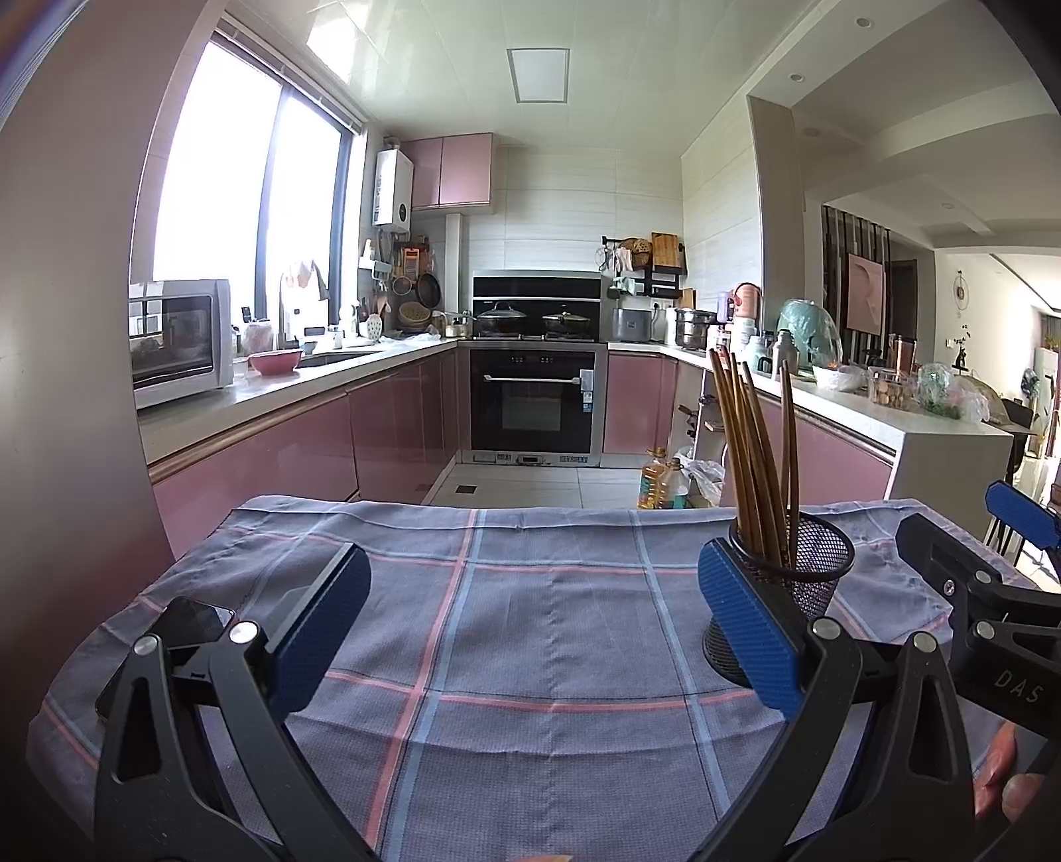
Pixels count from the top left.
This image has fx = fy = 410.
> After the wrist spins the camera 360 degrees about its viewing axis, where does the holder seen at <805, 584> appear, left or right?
right
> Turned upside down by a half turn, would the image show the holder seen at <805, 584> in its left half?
yes
